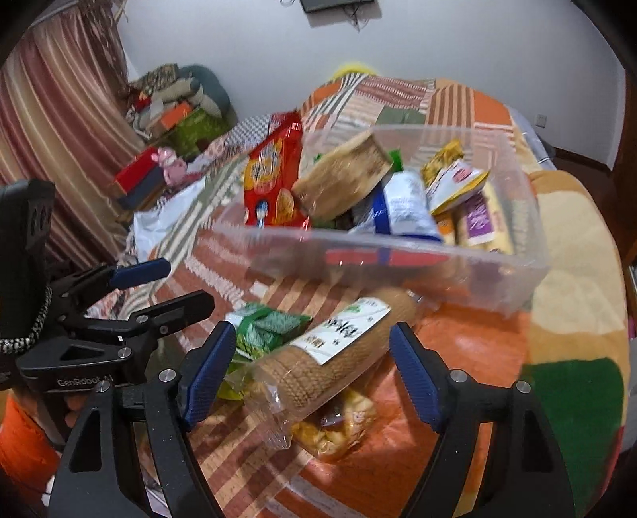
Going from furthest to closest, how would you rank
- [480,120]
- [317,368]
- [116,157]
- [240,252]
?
[116,157]
[480,120]
[240,252]
[317,368]

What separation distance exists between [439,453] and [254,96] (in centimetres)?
187.3

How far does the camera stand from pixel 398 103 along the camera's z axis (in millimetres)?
505

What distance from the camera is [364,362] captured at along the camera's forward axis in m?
0.118

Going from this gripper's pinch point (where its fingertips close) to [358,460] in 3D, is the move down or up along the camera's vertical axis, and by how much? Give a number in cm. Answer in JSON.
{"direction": "down", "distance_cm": 8.5}

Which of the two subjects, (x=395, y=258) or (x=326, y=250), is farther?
(x=326, y=250)

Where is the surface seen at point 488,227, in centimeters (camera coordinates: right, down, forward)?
(13.6, -2.8, 15.2)

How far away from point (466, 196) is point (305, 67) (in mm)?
1540

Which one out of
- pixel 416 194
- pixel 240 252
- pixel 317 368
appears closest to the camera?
pixel 317 368

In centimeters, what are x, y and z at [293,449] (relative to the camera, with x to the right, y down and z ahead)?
(-1.2, 12.1, 12.8)

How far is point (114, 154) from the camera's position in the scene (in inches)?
47.32

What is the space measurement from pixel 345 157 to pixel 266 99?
5.514ft

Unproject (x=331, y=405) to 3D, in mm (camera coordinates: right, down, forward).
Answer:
(11, 78, 122)

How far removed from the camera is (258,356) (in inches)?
5.96

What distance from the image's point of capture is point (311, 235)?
0.159 m

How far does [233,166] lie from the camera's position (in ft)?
1.240

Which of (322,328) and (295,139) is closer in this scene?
(322,328)

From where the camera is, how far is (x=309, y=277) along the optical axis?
22.1cm

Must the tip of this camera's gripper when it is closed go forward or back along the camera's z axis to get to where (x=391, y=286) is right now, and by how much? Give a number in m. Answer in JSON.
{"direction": "forward", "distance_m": 0.050}

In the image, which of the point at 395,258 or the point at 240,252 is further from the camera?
the point at 240,252

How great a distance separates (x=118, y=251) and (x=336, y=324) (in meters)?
1.932

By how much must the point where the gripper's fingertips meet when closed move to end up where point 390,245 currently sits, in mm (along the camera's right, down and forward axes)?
(44, -48, 6)

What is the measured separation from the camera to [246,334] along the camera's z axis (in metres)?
0.159

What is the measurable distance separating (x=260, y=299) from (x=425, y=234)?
0.514 feet

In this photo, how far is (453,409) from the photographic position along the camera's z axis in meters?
0.056

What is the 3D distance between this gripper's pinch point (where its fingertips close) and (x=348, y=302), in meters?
0.077

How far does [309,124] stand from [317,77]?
42.96 inches
